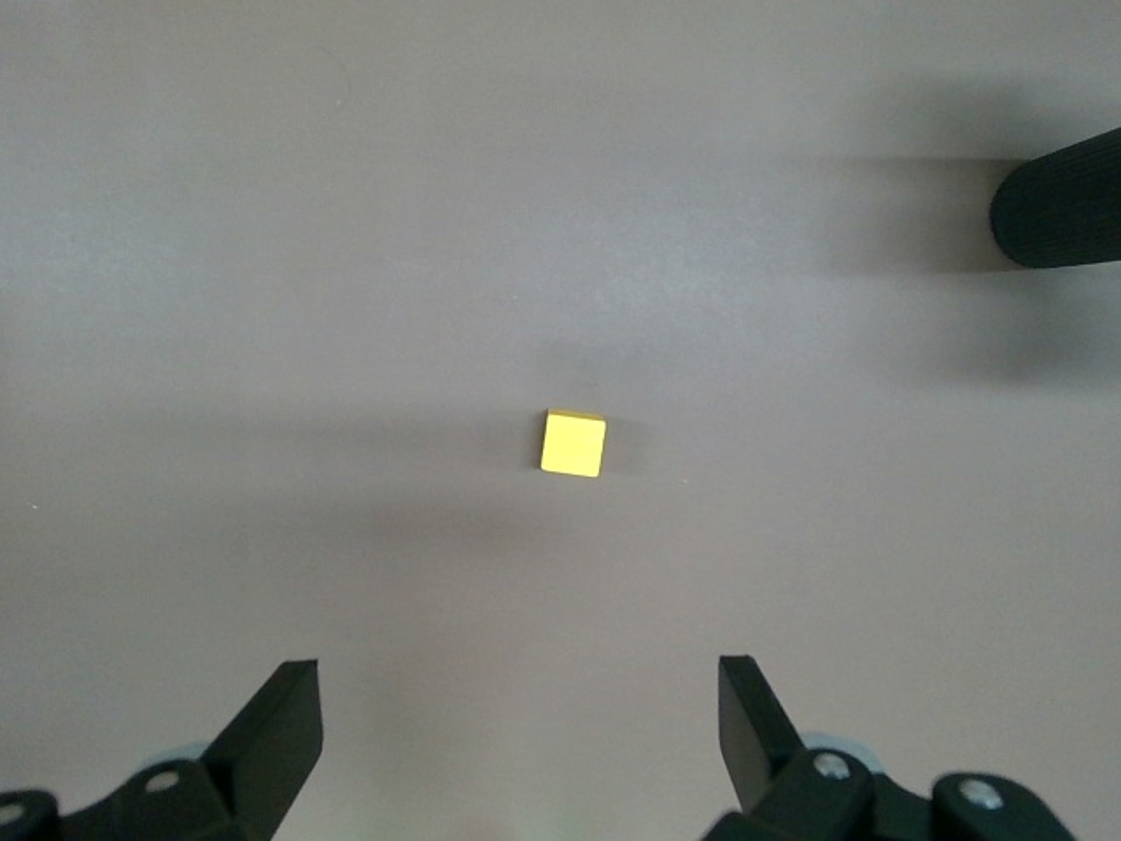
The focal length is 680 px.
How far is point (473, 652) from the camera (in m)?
0.654
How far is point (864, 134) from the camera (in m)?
0.586
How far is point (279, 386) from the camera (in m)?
0.618
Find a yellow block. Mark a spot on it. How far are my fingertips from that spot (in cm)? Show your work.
Where the fingertips would meet: pixel (520, 670), depth ≈ 16.4 cm
Yellow block: pixel (573, 433), depth ≈ 57.9 cm
Ahead = object depth − fingertip depth = 57.9 − 16.4 = 41.5 cm
Right of the fingertips ≈ 1.8 cm
Down from the fingertips ≈ -5.1 cm
Straight-line distance = √(ahead² + right² + down²) = √(41.5² + 1.8² + (-5.1)²) = 41.9 cm
